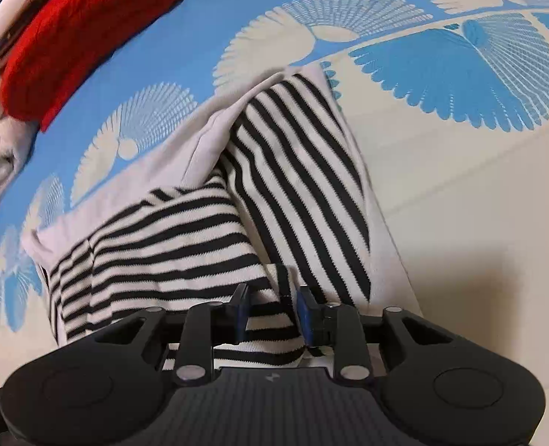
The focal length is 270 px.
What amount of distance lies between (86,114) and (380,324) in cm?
59.1

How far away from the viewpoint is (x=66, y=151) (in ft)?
1.389

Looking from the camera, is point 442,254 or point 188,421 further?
point 442,254

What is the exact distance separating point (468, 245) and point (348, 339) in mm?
128

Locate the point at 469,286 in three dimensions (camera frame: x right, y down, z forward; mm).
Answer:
(122, 39, 140)

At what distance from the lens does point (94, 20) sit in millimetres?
381

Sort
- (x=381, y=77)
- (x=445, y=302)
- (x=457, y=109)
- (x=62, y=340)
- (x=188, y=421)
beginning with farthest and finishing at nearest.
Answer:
(x=62, y=340) → (x=381, y=77) → (x=457, y=109) → (x=445, y=302) → (x=188, y=421)

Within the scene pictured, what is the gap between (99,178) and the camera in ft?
1.071

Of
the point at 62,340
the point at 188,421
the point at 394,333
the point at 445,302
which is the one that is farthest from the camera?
the point at 62,340

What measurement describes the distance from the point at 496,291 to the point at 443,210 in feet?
0.217

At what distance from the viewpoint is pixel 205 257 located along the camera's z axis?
177mm

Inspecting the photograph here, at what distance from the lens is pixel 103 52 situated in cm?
47.8

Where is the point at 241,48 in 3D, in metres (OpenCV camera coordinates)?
(-0.040, -0.212, 0.289)

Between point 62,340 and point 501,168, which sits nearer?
point 501,168

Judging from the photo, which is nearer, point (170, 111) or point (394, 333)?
point (394, 333)

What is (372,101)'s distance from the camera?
0.202 m

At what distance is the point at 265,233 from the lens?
200 millimetres

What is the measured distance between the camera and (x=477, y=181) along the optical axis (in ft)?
0.504

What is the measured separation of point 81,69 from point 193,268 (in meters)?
0.664

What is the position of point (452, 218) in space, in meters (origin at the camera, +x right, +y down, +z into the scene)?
(0.117, -0.003, 0.156)

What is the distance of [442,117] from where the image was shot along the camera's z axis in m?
0.175

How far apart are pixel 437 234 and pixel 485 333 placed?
0.242ft

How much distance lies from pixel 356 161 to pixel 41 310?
1.629ft
